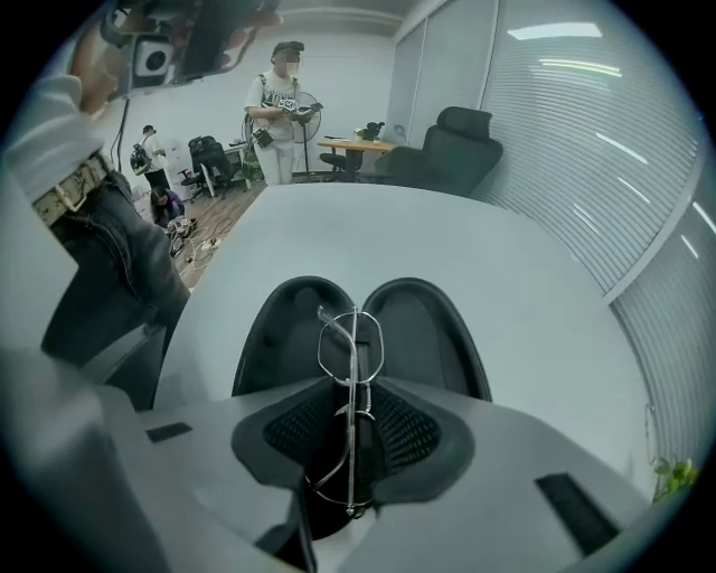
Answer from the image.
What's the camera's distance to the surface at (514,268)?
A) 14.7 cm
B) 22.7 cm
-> B
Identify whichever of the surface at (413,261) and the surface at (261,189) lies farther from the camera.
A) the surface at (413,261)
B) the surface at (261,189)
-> B
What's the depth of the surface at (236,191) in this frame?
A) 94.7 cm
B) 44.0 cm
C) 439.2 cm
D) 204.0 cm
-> D
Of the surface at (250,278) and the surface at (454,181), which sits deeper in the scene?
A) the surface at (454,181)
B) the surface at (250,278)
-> A
